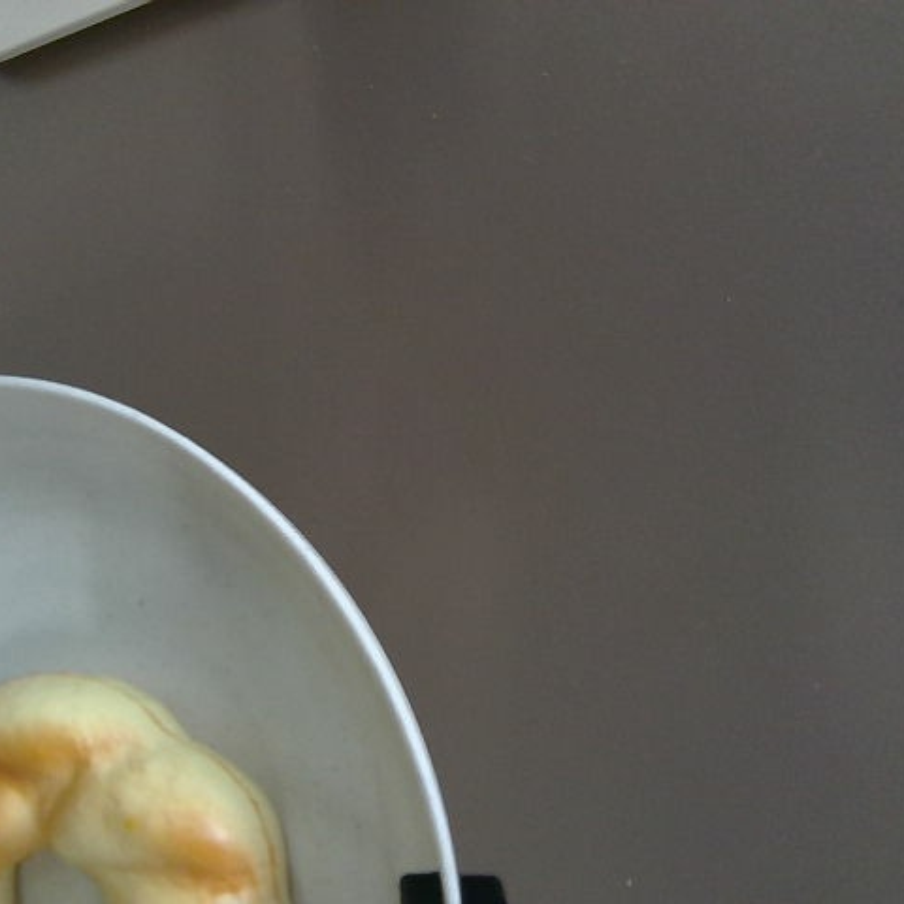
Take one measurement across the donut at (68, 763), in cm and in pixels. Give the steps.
True size ≈ 3.6 cm
Edge pixels: (67, 675), (67, 861)
Size in pixels = 861 − 675 = 186 px
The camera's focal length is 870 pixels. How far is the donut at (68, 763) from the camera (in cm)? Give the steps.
Distance from the camera = focal length × true size / size in pixels = 870 × 3.6 / 186 = 16.8 cm
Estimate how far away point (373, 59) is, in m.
0.326
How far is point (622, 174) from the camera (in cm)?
29.5
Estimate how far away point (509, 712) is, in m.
0.304
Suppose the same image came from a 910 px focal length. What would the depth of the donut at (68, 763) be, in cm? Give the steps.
Distance from the camera = focal length × true size / size in pixels = 910 × 3.6 / 186 = 17.6 cm
